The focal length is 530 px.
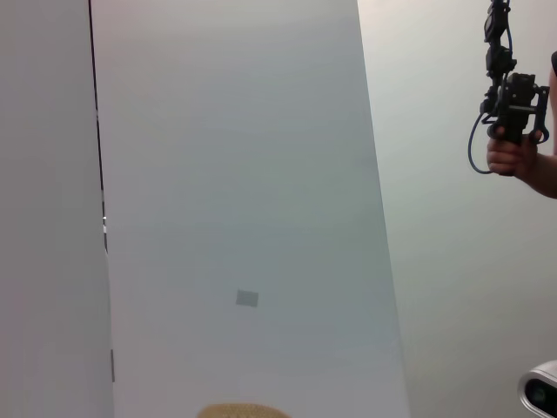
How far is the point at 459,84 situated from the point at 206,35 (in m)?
0.891

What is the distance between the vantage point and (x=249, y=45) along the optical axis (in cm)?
76.8

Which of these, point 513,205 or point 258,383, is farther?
point 513,205

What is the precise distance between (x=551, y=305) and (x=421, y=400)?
0.402m

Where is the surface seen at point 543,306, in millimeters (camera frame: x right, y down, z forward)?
(666, 233, 1319)

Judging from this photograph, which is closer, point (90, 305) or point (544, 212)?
point (90, 305)

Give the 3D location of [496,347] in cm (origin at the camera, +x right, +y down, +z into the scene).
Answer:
(55.8, 34.1, 133.6)

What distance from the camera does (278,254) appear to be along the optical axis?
2.408ft

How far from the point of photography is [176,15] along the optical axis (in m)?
0.779

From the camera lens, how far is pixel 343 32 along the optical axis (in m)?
0.762

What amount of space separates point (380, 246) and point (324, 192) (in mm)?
107

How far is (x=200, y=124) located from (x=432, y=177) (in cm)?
86.3

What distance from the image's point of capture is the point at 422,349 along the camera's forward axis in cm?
139.9

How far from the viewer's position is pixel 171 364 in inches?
28.66

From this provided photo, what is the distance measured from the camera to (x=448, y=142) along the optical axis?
142.9 centimetres

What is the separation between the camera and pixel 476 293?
1363 mm

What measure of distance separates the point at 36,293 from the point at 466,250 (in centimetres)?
108.9

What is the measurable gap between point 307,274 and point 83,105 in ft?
1.276

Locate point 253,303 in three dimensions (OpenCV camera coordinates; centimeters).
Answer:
(-2.6, 12.7, 73.0)

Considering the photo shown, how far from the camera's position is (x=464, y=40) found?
143.8 cm

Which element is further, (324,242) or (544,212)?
(544,212)
